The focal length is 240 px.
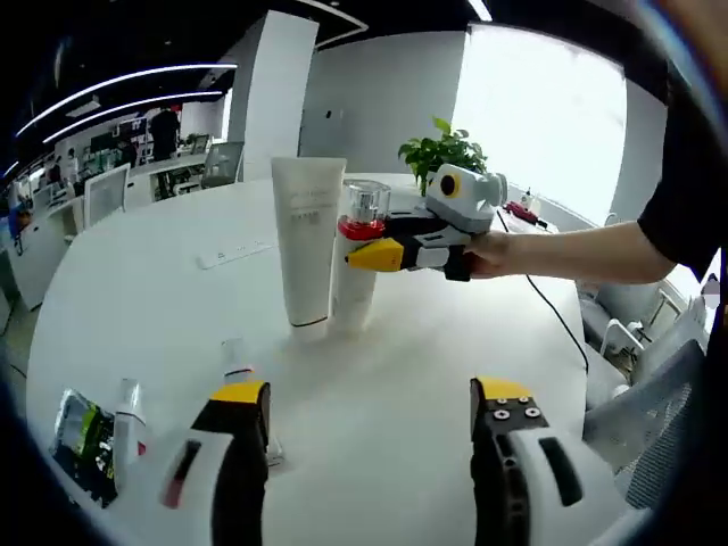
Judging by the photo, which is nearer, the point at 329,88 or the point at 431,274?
the point at 431,274

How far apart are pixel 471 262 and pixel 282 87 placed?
2.90 metres

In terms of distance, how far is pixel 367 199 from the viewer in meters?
0.20

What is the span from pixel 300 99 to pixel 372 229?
9.706 feet

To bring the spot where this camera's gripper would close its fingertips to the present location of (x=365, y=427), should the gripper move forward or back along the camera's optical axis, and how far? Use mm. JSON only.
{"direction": "forward", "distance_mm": 53}

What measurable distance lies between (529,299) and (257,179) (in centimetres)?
283.6

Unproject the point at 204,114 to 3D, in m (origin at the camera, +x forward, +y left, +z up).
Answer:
(4.437, 4.626, 4.473)

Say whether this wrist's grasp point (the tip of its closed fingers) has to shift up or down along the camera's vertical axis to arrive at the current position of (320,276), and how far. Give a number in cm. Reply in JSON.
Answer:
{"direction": "up", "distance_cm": 4.7}

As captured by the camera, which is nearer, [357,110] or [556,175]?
[556,175]

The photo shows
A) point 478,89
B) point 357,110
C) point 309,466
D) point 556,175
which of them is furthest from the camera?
point 357,110

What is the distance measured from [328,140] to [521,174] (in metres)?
2.55

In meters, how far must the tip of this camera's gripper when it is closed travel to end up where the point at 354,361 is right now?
0.12

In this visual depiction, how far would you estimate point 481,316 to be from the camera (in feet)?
1.10

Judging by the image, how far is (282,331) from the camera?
25.7 centimetres

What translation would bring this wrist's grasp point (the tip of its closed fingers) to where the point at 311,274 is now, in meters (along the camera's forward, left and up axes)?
(0.077, 0.046, 0.049)

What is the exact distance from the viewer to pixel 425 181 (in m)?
0.87

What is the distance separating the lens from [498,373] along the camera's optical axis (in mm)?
242

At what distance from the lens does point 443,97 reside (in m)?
1.93

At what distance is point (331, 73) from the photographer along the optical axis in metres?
2.57

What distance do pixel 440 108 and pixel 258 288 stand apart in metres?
2.60

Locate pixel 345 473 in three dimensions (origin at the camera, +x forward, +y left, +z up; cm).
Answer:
(13.8, 1.8, -15.6)

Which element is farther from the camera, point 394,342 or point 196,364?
point 394,342

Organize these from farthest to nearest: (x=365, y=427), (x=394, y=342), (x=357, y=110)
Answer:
(x=357, y=110)
(x=394, y=342)
(x=365, y=427)

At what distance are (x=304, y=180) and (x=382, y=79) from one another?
3090mm

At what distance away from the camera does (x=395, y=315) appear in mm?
312

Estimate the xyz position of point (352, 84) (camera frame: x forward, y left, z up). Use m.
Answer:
(2.476, 0.218, 2.512)

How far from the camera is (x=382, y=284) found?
370 millimetres
